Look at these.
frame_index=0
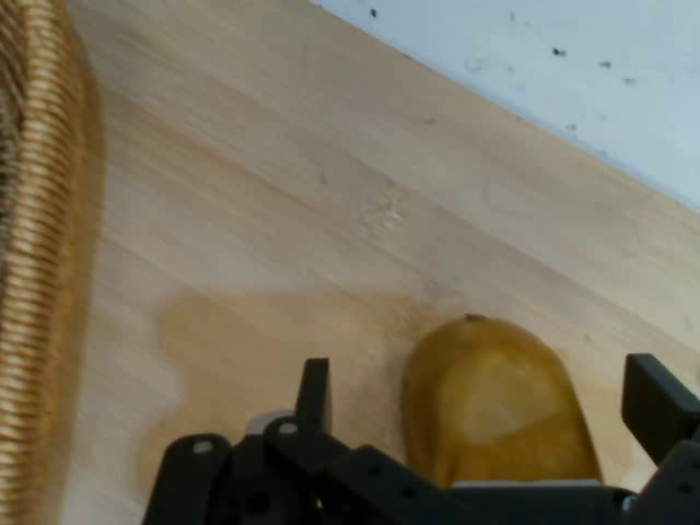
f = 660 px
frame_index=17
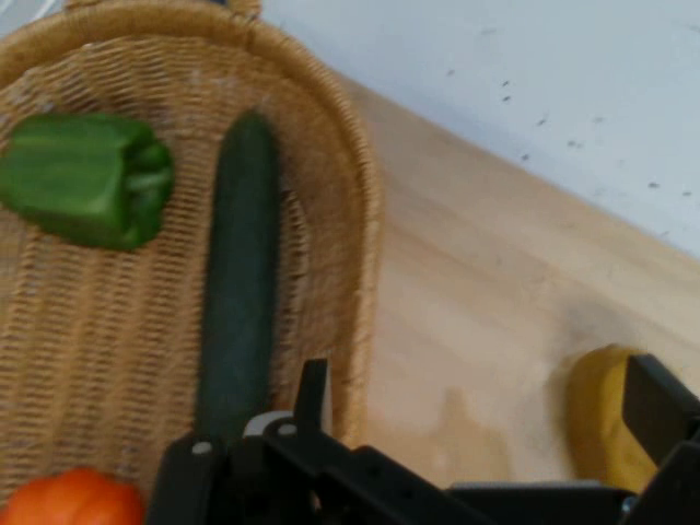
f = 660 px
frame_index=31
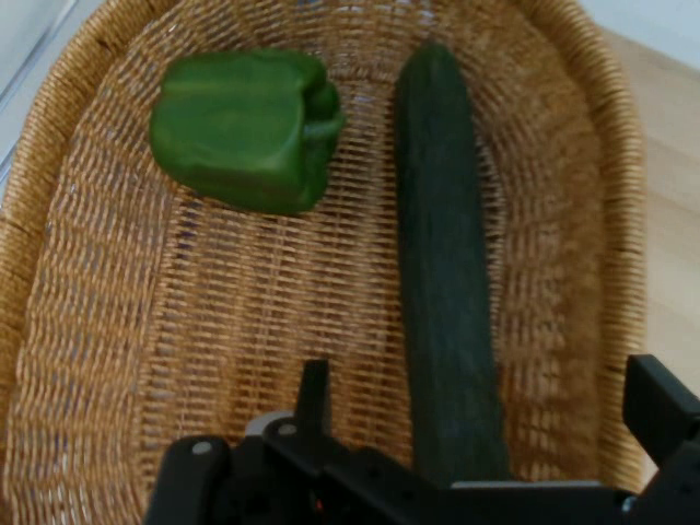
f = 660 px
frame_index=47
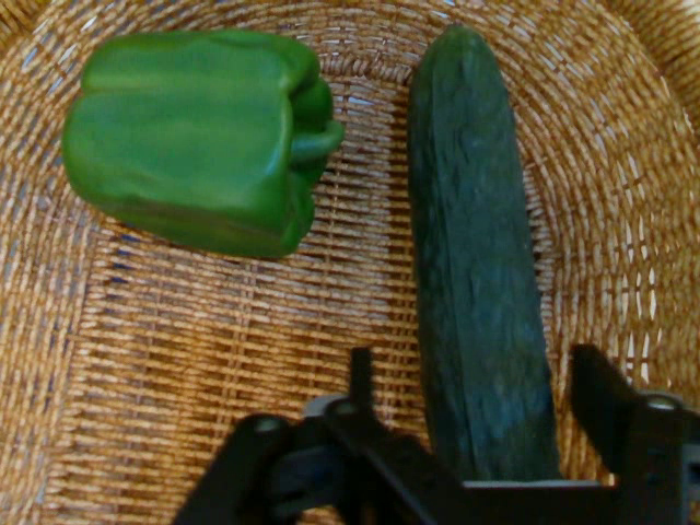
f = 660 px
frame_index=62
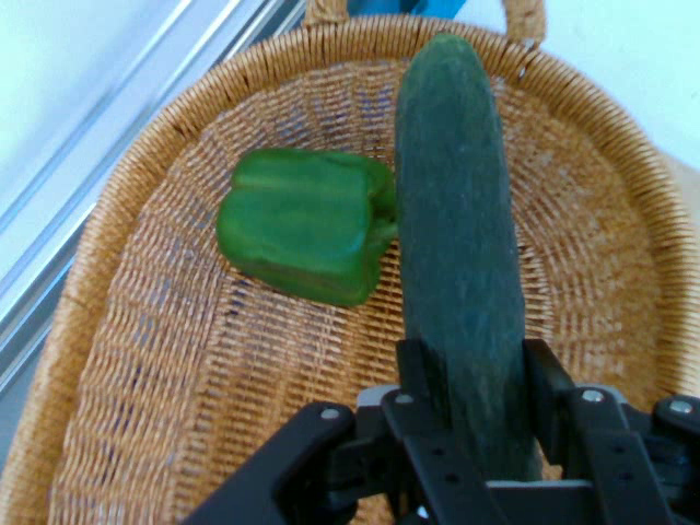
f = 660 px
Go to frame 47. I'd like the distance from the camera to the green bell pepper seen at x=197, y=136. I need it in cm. 19.9 cm.
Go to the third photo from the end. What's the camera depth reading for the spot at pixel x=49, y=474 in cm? 29.3 cm.
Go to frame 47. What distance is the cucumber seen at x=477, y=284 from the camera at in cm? 19.9 cm.
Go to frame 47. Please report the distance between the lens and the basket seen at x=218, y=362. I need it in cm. 24.9 cm.
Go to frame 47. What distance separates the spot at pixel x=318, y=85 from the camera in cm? 22.1 cm.
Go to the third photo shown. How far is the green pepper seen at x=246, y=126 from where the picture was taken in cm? 28.9 cm.
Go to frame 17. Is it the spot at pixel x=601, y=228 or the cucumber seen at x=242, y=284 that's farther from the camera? The spot at pixel x=601, y=228.
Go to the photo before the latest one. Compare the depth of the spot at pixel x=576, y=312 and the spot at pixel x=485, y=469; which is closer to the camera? The spot at pixel x=485, y=469.
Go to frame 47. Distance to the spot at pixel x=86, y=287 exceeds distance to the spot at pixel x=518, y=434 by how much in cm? 6.5 cm.
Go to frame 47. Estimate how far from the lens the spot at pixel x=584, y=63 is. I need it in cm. 22.7 cm.
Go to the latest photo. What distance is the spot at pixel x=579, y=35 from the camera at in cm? 39.6 cm.
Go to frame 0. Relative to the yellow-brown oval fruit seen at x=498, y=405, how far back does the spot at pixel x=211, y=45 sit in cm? 8.1 cm.
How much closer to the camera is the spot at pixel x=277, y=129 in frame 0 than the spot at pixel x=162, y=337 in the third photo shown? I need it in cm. 8.1 cm.
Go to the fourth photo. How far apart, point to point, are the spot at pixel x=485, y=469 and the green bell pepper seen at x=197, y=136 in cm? 12.7 cm.
